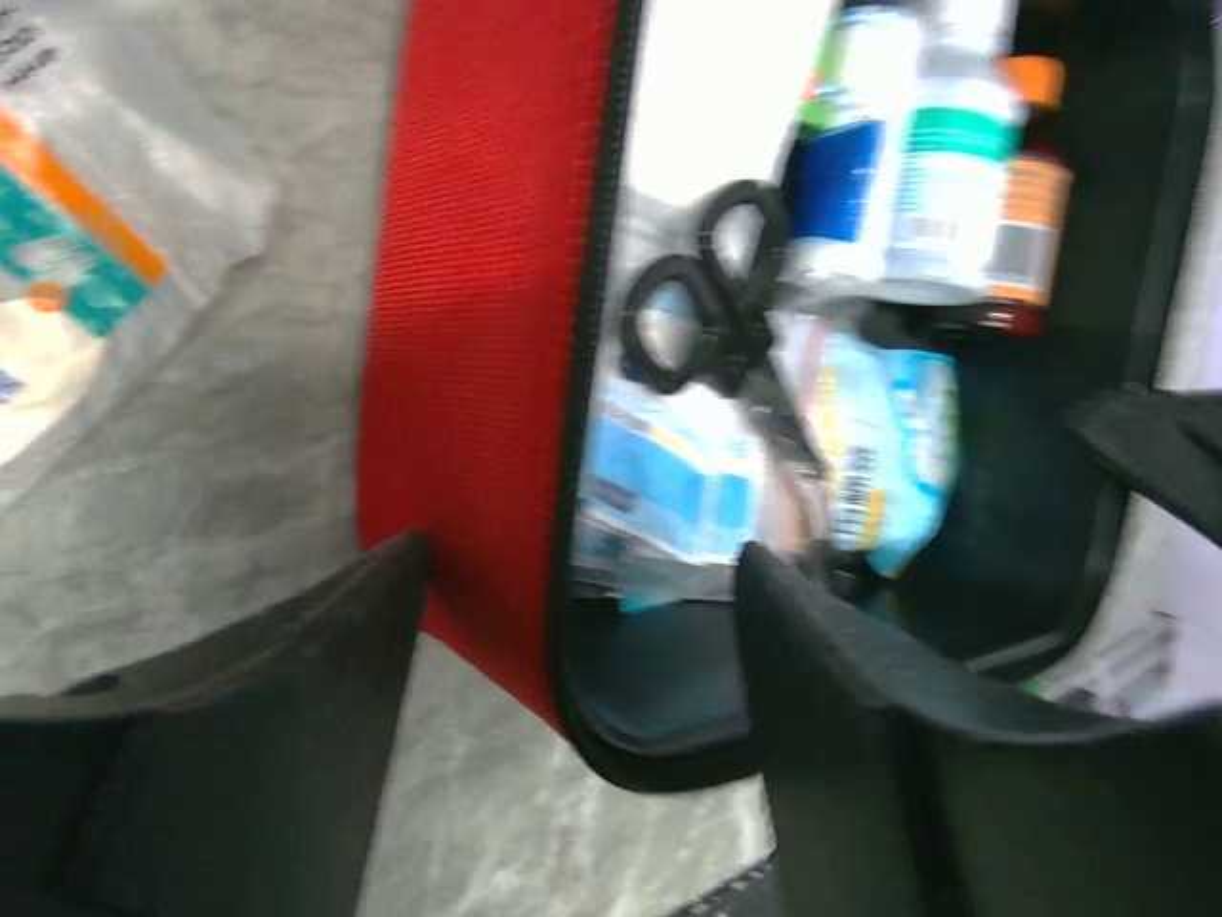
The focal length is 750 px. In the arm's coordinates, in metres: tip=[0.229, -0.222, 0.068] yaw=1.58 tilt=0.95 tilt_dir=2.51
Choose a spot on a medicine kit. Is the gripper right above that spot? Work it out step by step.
Medicine kit: at (669, 106)
Spot straight below the gripper: (443, 500)
Offset right in the picture ≈ 0.045 m
Offset up in the picture ≈ 0.099 m
Picture right, in the arm's axes = (cos(yaw), sin(yaw)) = (cos(1.58), sin(1.58)) = (-0.009, 1.000)
Picture up, in the arm's axes = (-sin(yaw), cos(yaw)) = (-1.000, -0.009)
Move = offset right × picture right + offset up × picture up = 0.045 × (-0.009, 1.000) + 0.099 × (-1.000, -0.009) = (-0.099, 0.044) m
Goal = tip + move = (0.229, -0.222) + (-0.099, 0.044) = (0.130, -0.178) m
Length of the move = √((-0.099)² + 0.044²) = 0.108 m
Lined up (within 0.02 m)? 0.108 ≥ 0.02, so no
